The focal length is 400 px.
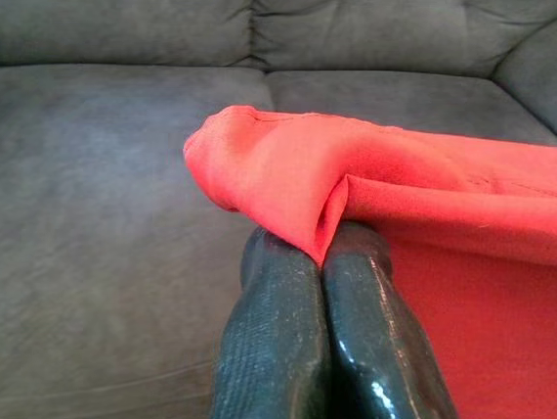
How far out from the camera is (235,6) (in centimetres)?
67.6

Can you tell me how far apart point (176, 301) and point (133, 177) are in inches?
6.24

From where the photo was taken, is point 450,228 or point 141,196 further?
point 141,196

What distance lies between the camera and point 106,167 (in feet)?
1.53

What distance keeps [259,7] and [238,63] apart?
0.10 metres

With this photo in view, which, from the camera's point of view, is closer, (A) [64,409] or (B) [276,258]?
(B) [276,258]

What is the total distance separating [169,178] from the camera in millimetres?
467

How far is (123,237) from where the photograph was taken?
0.41 m

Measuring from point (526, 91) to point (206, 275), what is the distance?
71.9cm

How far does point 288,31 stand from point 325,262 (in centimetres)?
72.0

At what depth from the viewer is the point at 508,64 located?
81.1cm

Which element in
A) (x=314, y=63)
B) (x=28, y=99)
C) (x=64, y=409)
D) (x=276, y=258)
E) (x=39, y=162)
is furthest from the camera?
(x=314, y=63)

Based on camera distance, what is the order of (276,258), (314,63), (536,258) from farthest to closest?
(314,63)
(536,258)
(276,258)

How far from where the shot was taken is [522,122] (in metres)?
0.68

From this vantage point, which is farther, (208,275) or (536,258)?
(208,275)

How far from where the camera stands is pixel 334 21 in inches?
27.78

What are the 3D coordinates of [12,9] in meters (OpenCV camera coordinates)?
(-0.399, -0.300, 0.599)

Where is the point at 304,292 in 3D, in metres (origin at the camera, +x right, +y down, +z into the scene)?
(0.004, 0.013, 0.062)

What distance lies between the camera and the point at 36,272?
0.38 m

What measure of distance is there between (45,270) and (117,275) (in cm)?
6.8

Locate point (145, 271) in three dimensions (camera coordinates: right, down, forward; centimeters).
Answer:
(-13.3, 6.2, 39.9)

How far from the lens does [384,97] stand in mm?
679

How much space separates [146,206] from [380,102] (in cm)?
42.5
